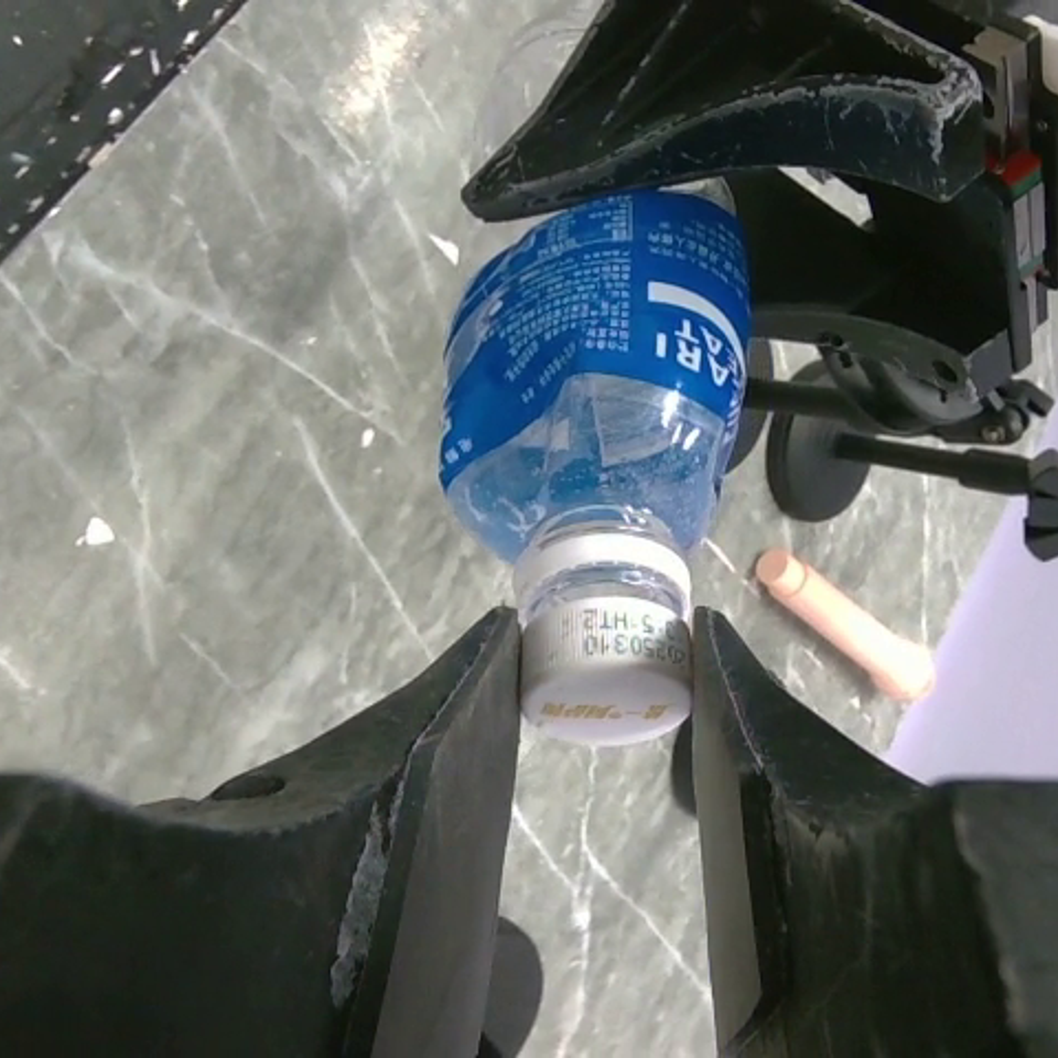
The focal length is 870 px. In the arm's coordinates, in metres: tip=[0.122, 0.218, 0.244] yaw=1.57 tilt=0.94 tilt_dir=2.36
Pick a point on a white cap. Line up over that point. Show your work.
White cap: pixel (607, 660)
Spot straight below the gripper: (604, 631)
Gap right in the image: about -0.009 m
Gap up in the image: about 0.001 m
Image right, in the arm's axes = (cos(yaw), sin(yaw)) = (cos(1.57), sin(1.57)) = (0.001, 1.000)
Image up, in the arm's axes = (-sin(yaw), cos(yaw)) = (-1.000, 0.001)
Move = gap right * image right + gap up * image up = -0.009 * (0.001, 1.000) + 0.001 * (-1.000, 0.001) = (-0.001, -0.009) m
Goal = tip + move = (0.122, 0.218) + (-0.001, -0.009) = (0.121, 0.209) m
Length of the move = sqrt((-0.001)^2 + (-0.009)^2) = 0.009 m
Lined up already (within 0.02 m)? 0.009 < 0.02, so yes
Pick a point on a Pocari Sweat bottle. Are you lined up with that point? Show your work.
Pocari Sweat bottle: pixel (598, 340)
Spot straight below the gripper: (604, 631)
Gap right in the image: about 0.023 m
Gap up in the image: about 0.047 m
Image right, in the arm's axes = (cos(yaw), sin(yaw)) = (cos(1.57), sin(1.57)) = (0.001, 1.000)
Image up, in the arm's axes = (-sin(yaw), cos(yaw)) = (-1.000, 0.001)
Move = gap right * image right + gap up * image up = 0.023 * (0.001, 1.000) + 0.047 * (-1.000, 0.001) = (-0.047, 0.023) m
Goal = tip + move = (0.122, 0.218) + (-0.047, 0.023) = (0.075, 0.241) m
Length of the move = sqrt((-0.047)^2 + 0.023^2) = 0.052 m
Lined up (within 0.02 m)? 0.052 >= 0.02, so no
